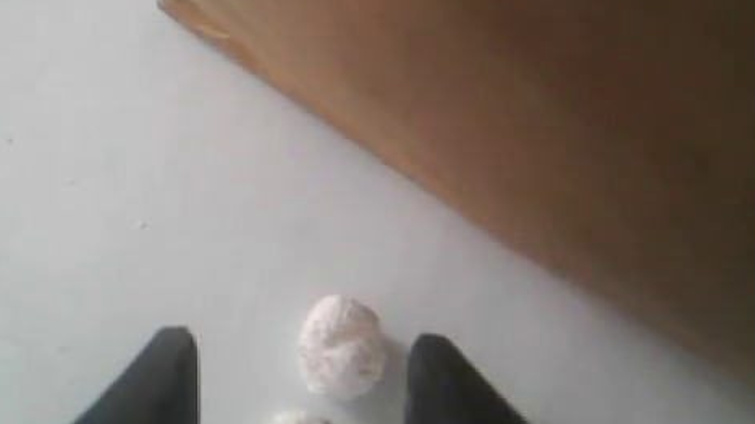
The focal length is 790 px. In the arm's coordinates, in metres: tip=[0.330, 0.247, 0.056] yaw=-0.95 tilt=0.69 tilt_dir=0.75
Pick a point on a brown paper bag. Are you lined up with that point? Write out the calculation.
Brown paper bag: pixel (563, 23)
Going straight down, the gripper lands at: (322, 412)
Gap right in the image ≈ 0.034 m
Gap up in the image ≈ 0.041 m
Image right, in the arm's axes = (cos(yaw), sin(yaw)) = (cos(-0.95), sin(-0.95)) = (0.582, -0.813)
Image up, in the arm's axes = (-sin(yaw), cos(yaw)) = (0.813, 0.582)
Move = gap right × image right + gap up × image up = 0.034 × (0.582, -0.813) + 0.041 × (0.813, 0.582) = (0.053, -0.004) m
Goal = tip + move = (0.330, 0.247) + (0.053, -0.004) = (0.383, 0.243) m
Length of the move = √(0.053² + (-0.004)²) = 0.053 m
Lined up (within 0.02 m)? 0.053 ≥ 0.02, so no
